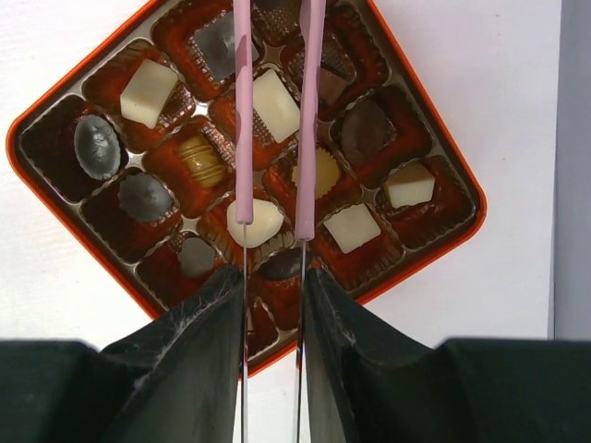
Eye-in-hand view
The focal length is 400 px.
closer to camera: point (266, 133) or the box seen at (16, 146)? Reply in plain English.
It's the box seen at (16, 146).
At what distance from the camera does point (386, 247) appear (inches)? Reply in plain English.
9.3 inches from the camera.
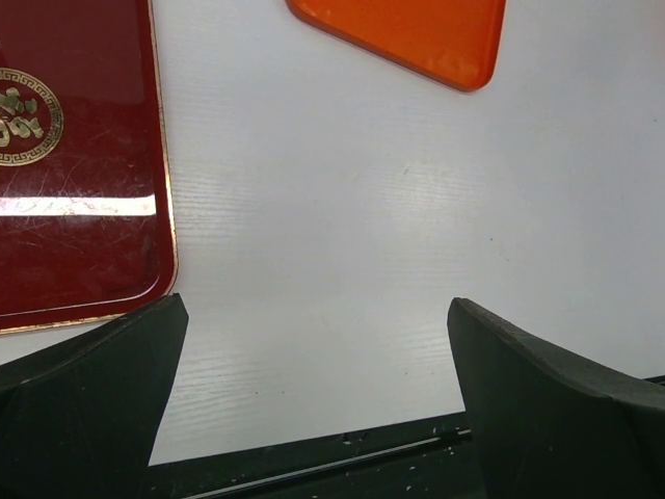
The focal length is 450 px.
closer to camera: point (389, 325) or the gold emblem seen at (3, 131)? Reply in plain English.
It's the gold emblem seen at (3, 131).
At what distance from the camera does the tray seen at (21, 228) appear (inches)? Reply in plain English.
9.9 inches from the camera.
